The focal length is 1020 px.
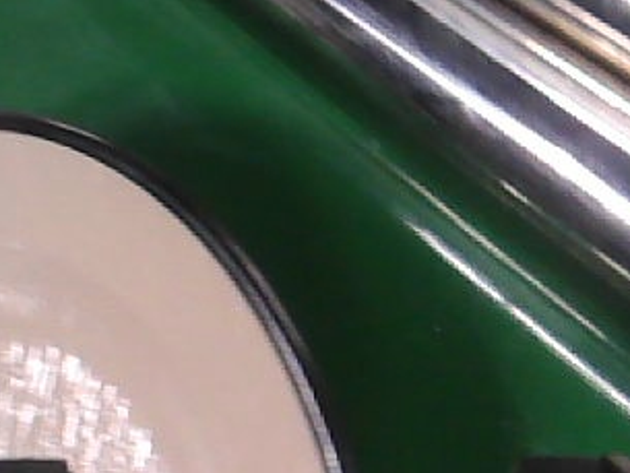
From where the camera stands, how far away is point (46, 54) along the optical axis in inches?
10.61

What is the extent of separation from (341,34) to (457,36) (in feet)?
0.089

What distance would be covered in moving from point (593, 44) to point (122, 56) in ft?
0.382

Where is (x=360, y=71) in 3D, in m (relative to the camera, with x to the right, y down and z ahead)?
(0.010, -0.036, 0.226)

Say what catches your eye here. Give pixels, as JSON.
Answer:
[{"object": "rollers", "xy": [614, 62]}]

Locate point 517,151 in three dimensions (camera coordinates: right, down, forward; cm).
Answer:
(4.0, -1.7, 20.7)

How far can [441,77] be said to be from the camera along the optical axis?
0.706 feet

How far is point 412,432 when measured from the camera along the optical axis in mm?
213

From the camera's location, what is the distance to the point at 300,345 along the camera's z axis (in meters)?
0.181

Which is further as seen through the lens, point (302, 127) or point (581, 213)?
point (302, 127)

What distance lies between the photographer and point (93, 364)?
223 mm

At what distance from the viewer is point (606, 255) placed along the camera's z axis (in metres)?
0.198

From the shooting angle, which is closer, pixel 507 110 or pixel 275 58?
pixel 507 110

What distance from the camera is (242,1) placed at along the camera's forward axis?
243 mm

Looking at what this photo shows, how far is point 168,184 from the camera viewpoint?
196mm

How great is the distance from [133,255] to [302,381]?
4.7cm

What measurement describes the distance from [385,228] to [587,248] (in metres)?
0.043

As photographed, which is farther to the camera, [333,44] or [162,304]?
[333,44]
